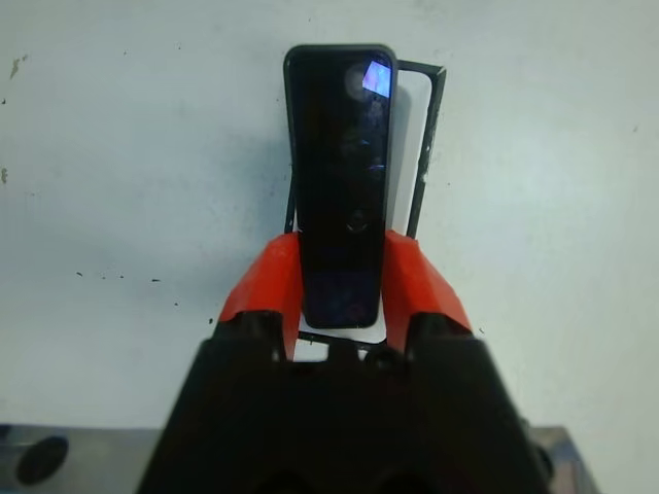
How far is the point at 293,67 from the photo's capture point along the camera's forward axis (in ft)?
0.288

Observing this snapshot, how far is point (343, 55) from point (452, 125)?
0.061m

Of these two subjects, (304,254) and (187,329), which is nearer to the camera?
(304,254)

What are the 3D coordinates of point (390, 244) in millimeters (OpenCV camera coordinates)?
(18, -8, 108)

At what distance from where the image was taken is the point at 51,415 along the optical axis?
0.151 m

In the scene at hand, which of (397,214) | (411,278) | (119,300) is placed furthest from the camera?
(119,300)

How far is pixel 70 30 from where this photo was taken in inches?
4.95

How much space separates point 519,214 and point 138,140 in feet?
0.545

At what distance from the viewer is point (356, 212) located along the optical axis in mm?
107

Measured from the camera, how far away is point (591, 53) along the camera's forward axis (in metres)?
0.121

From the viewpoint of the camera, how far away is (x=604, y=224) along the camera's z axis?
130 mm

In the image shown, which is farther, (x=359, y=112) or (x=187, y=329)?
(x=187, y=329)

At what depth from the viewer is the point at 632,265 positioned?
5.21 inches

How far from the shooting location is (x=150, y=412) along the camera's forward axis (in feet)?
0.488

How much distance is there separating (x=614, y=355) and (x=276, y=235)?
0.533 ft

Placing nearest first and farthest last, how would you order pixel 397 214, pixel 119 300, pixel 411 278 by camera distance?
pixel 411 278 < pixel 397 214 < pixel 119 300

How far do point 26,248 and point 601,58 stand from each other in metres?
0.265

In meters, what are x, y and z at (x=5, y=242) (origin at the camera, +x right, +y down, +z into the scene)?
(-0.157, -0.011, 0.139)

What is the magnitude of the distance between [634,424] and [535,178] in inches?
5.04

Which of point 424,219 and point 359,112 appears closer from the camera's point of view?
point 359,112

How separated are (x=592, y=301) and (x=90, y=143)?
0.758ft

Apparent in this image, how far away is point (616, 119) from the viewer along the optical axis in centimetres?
12.4

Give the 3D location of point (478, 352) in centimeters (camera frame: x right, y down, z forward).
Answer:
(2.7, 1.7, 5.9)
